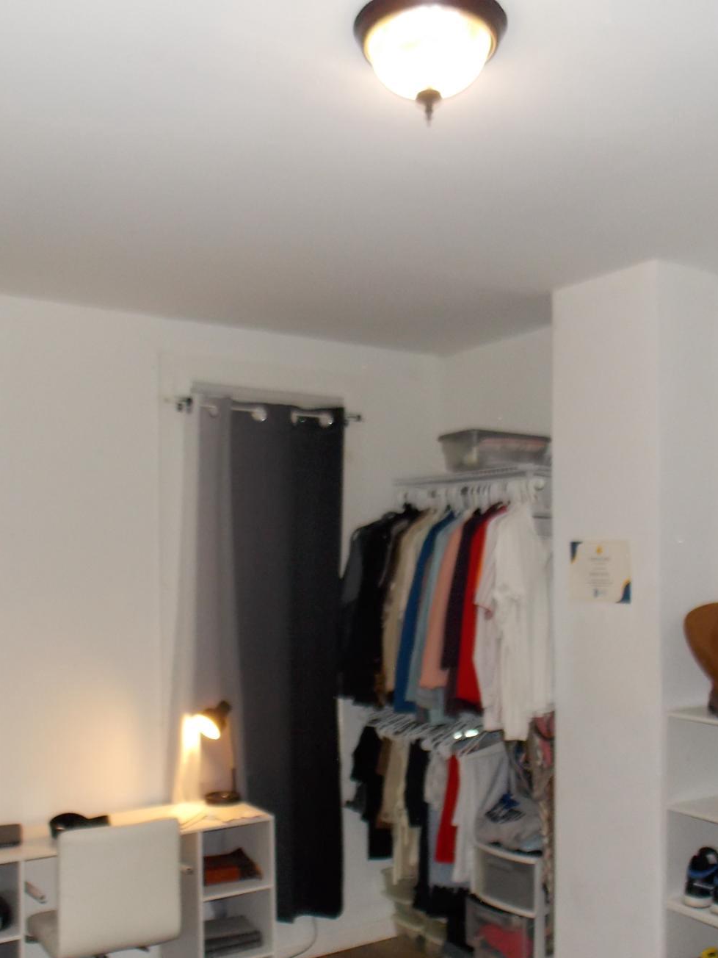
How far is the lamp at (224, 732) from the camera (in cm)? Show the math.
Endpoints: (212, 706), (223, 804)
Physical size ≈ 38.7 cm
Size in the image = sqrt((223 - 212)^2 + (804 - 706)^2) = 99 px
Focal length ≈ 1000 px
Depth = focal length * physical size / size in the image = 1000 * 38.7 / 99 = 390.9 cm
